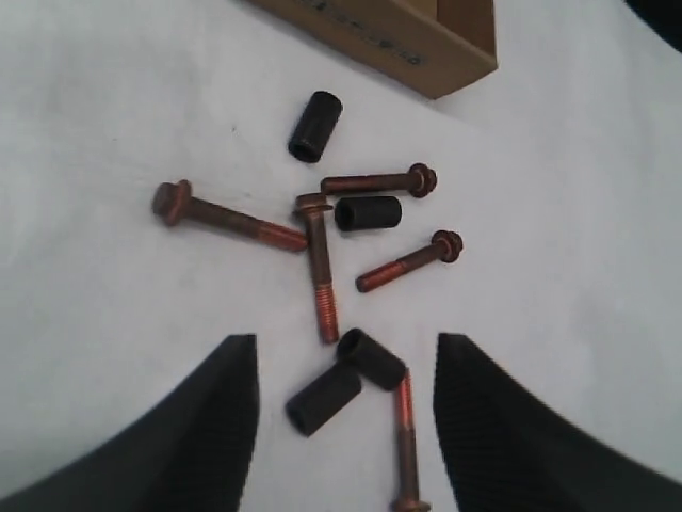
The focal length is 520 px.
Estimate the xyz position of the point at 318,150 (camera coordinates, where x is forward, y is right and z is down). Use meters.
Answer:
(0.254, -0.012, -0.040)

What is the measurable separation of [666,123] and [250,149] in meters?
0.45

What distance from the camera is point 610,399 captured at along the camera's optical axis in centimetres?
38.3

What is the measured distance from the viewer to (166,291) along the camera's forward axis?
214 millimetres

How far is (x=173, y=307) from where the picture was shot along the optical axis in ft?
0.70

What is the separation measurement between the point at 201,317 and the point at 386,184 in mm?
117

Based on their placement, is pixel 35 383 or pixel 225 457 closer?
pixel 225 457

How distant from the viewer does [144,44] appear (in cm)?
22.7

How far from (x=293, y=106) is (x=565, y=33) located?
28.1cm

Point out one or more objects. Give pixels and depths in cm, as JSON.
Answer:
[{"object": "bolts", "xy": [229, 221], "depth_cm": 22.6}]

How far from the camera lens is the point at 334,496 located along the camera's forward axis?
24.3cm

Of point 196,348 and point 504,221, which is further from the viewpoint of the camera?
point 504,221

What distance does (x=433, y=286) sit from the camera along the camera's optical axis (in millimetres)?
301

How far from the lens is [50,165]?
19.8cm

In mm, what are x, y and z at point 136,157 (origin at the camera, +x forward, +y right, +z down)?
(217, -84, -31)

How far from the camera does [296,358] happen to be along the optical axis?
243mm

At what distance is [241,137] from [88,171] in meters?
0.07

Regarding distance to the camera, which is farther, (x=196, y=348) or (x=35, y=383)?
(x=196, y=348)
